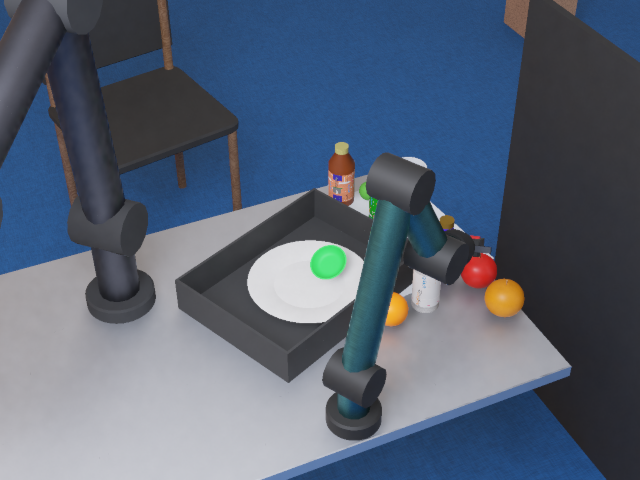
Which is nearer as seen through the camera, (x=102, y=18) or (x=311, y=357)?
(x=311, y=357)

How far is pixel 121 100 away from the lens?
3051 millimetres

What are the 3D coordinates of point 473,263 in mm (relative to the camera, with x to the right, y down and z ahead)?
(304, 47, 2027)

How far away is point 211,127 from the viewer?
293.5 cm

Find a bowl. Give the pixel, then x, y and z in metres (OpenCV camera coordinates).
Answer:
[328, 262], at (0.017, 0.046, 2.096)

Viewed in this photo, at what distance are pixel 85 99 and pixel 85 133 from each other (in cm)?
6.7

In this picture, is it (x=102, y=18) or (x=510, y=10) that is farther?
(x=510, y=10)

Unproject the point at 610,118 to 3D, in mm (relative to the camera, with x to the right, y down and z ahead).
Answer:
(604, -252, 2126)

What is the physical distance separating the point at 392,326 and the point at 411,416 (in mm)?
228

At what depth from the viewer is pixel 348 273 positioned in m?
2.085

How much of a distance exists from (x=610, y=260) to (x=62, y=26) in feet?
4.295

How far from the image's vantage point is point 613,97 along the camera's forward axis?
2098 millimetres

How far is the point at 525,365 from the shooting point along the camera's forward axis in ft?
6.231

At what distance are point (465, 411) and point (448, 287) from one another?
0.311m

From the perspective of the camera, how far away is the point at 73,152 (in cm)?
175.7

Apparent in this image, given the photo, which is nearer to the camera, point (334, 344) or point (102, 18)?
point (334, 344)

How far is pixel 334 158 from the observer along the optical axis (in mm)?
2213

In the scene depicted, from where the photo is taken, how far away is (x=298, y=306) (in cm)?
201.5
